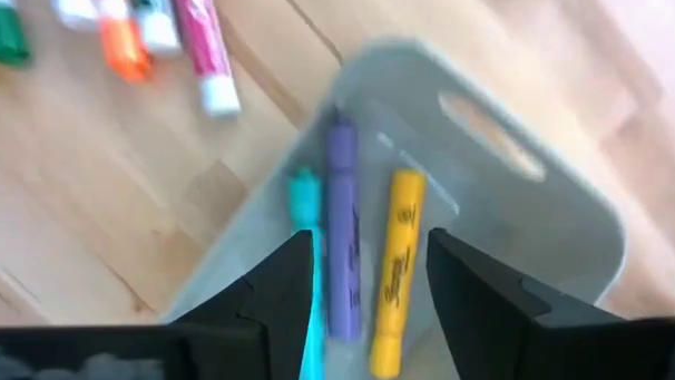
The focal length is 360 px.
What depth would a depth sensor at the camera report for the spot at pixel (234, 56)? Answer in a sentence. The camera sees the spot at pixel (234, 56) at a depth of 19.9 centimeters.
What depth would a depth sensor at the camera report for the spot at pixel (587, 223)? Answer in a sentence. The camera sees the spot at pixel (587, 223) at a depth of 15.0 centimeters.
What depth would a depth sensor at the camera report for the spot at pixel (56, 137)? Answer in a sentence. The camera sees the spot at pixel (56, 137) at a depth of 19.6 centimeters.
What depth would a depth sensor at the camera report for the spot at pixel (186, 23)? Answer in a sentence. The camera sees the spot at pixel (186, 23) at a depth of 18.2 centimeters.
What depth would a depth sensor at the camera report for the spot at pixel (176, 298)? Answer in a sentence. The camera sees the spot at pixel (176, 298) at a depth of 20.9 centimeters.
What depth would a depth sensor at the camera report for the spot at pixel (433, 241)? Answer in a sentence. The camera sees the spot at pixel (433, 241) at a depth of 9.9 centimeters.
